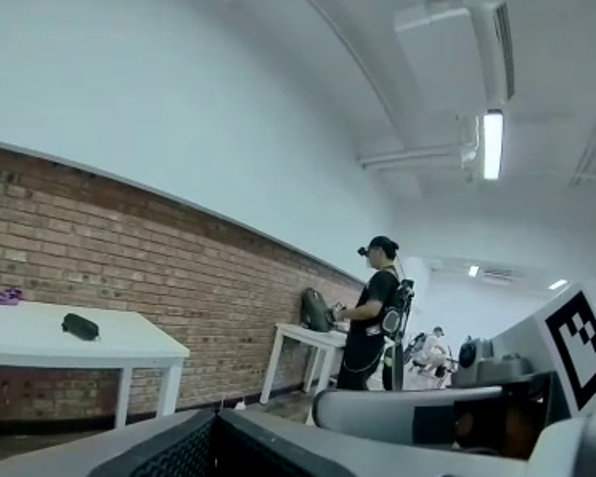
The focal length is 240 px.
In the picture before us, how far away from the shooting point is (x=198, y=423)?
0.07m

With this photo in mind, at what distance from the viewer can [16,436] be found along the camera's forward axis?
390 millimetres

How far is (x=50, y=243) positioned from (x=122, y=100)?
79.8cm

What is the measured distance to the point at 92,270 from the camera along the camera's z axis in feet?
2.96

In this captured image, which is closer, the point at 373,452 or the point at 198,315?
the point at 373,452

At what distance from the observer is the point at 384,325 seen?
173.1cm

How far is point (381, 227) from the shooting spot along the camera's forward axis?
387.3 centimetres

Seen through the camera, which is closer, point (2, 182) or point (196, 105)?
point (2, 182)

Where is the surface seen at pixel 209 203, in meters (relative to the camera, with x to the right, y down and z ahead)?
(-0.497, -0.220, 1.366)

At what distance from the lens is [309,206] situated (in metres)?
2.23

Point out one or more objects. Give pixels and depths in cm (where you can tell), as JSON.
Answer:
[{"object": "small dark oblong glasses case", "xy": [81, 326]}, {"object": "red brick wall", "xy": [21, 230], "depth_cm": 63.8}, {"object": "white square-topped table", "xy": [134, 346], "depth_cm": 60.9}]

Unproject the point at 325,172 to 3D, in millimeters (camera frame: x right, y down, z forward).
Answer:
(275, -636, 2489)

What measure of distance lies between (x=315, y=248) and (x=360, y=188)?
1307 mm

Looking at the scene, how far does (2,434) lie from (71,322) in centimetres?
96.4

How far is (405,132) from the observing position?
3112mm

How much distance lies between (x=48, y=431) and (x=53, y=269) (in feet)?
3.02

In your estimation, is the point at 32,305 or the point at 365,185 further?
the point at 365,185

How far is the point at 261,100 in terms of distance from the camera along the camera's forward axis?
1781 millimetres
